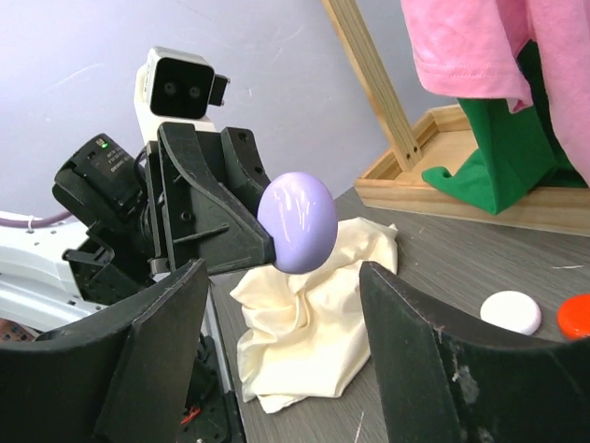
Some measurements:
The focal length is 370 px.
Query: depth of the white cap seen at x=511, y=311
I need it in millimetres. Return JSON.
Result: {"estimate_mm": 338}
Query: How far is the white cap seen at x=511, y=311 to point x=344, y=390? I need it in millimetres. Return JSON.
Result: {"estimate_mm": 180}
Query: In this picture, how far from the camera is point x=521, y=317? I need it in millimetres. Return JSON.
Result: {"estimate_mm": 328}
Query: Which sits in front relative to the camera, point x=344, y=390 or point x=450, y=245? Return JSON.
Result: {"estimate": "point x=344, y=390"}
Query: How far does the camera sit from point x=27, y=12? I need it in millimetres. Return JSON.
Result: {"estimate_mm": 545}
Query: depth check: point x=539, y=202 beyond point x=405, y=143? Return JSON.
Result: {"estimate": false}
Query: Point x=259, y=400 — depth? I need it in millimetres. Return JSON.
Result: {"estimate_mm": 405}
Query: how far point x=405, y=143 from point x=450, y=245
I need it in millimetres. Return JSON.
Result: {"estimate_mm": 241}
